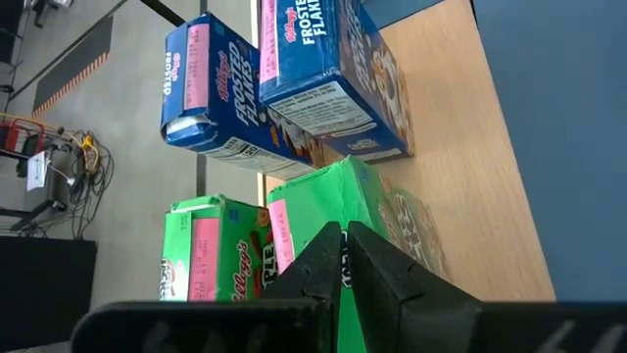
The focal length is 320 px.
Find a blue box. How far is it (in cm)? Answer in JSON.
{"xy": [218, 123], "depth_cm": 17.2}
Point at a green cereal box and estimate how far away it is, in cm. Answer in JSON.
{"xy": [343, 194], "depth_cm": 11.1}
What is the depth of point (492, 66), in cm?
25.4
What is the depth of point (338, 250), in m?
0.08
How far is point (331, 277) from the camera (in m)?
0.07
